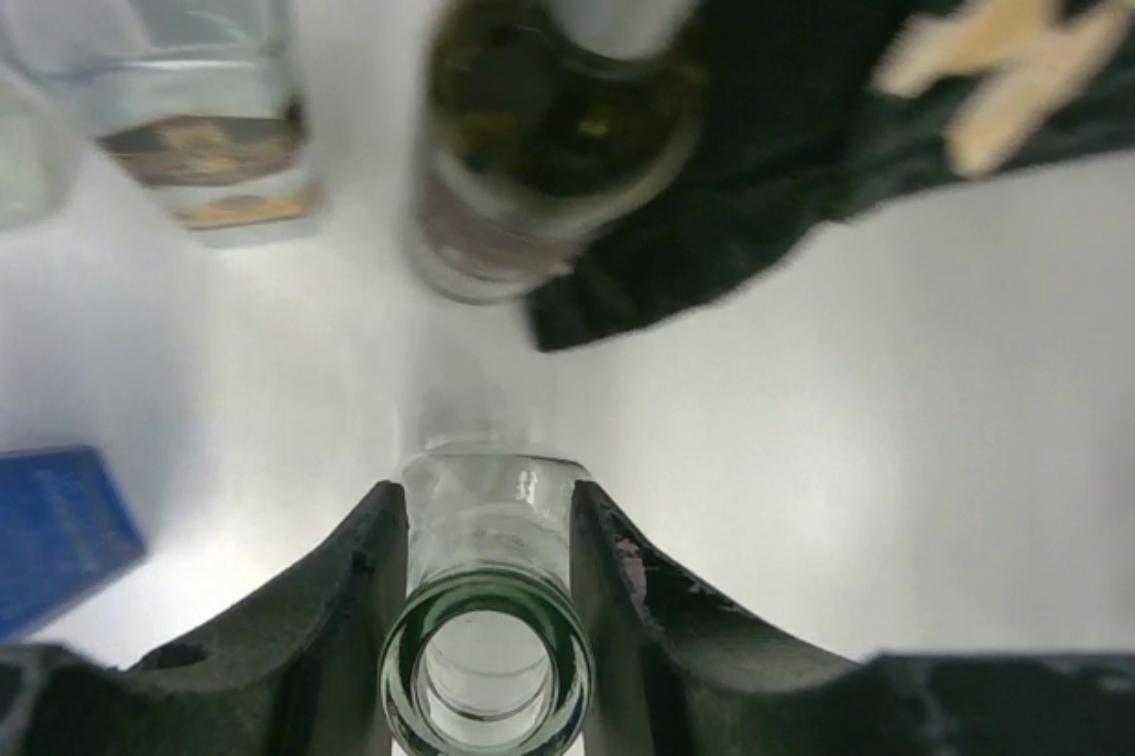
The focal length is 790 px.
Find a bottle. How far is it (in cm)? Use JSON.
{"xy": [564, 88], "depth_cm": 17.6}
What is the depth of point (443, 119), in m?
0.205
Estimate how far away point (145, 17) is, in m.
0.172
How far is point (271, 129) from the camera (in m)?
0.224
